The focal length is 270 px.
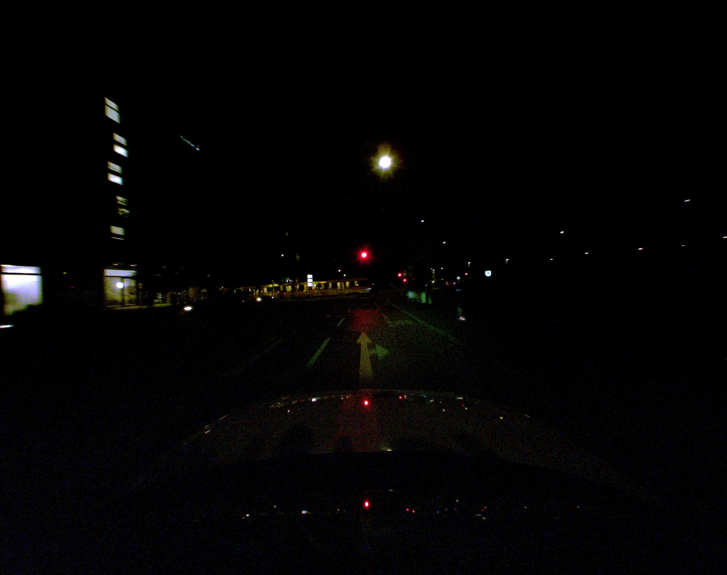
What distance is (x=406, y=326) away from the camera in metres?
10.6

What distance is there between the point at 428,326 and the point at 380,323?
2154mm

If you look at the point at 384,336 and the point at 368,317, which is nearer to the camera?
the point at 384,336

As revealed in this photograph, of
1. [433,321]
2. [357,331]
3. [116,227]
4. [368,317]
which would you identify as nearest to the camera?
[357,331]

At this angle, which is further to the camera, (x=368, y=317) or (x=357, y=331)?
(x=368, y=317)

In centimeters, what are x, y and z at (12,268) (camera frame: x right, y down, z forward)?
(-2670, -126, 2039)

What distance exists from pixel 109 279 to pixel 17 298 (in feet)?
19.0

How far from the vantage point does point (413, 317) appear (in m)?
13.0

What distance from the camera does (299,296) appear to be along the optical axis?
56268 mm

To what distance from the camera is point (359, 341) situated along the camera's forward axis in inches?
306

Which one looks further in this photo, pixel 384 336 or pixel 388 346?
pixel 384 336

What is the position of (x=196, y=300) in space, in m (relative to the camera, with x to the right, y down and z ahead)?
(-18.06, 1.54, 28.52)

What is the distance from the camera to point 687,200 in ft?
124

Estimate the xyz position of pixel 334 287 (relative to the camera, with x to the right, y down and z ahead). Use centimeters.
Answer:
(-698, 41, 5568)

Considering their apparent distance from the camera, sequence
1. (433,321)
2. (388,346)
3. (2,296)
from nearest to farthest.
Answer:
(388,346) < (433,321) < (2,296)

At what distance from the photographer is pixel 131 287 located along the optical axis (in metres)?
26.0

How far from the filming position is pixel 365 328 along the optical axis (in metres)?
10.0

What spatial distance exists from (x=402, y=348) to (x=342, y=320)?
6555mm

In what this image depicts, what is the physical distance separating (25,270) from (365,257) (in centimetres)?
3042

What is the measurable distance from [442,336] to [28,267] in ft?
99.0

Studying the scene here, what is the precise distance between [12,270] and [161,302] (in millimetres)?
10302

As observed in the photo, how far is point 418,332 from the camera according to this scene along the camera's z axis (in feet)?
29.8

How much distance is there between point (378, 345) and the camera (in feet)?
23.6
